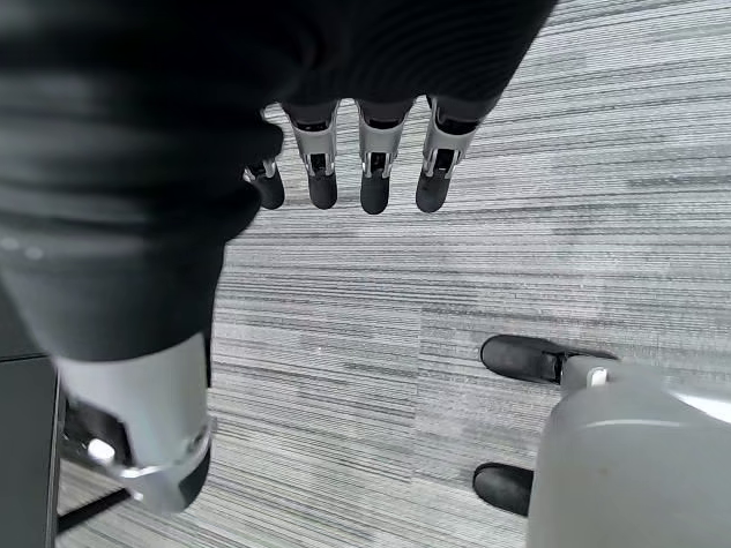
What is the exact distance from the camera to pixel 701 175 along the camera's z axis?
19.91 inches

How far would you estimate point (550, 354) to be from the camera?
519 millimetres

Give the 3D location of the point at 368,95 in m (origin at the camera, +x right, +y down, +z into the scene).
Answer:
(0.001, -0.044, 0.092)

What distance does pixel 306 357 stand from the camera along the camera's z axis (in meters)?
0.686

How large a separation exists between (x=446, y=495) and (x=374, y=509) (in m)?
0.131

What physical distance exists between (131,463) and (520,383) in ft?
1.888

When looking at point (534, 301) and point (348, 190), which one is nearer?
point (534, 301)

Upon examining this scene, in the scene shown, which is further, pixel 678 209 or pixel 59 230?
pixel 678 209

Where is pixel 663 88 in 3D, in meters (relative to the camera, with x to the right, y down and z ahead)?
(0.407, -0.254, 0.529)

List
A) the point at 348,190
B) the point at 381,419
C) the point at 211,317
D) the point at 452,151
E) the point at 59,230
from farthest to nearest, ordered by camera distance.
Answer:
the point at 348,190 > the point at 381,419 > the point at 452,151 > the point at 211,317 > the point at 59,230

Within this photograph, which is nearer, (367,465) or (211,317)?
(211,317)

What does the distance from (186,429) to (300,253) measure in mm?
645

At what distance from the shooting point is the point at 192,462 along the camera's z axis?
0.079 m

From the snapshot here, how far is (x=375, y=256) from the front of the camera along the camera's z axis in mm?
651

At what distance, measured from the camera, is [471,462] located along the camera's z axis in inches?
22.37

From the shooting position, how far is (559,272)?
21.67 inches

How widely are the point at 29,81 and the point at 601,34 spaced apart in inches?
28.29

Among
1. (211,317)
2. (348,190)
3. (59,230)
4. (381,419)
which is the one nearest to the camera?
(59,230)

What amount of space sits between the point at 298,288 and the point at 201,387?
63.7cm

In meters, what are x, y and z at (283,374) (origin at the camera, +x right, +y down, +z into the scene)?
(-0.161, 0.198, 0.702)

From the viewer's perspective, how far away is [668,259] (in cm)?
51.0

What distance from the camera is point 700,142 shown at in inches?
20.04
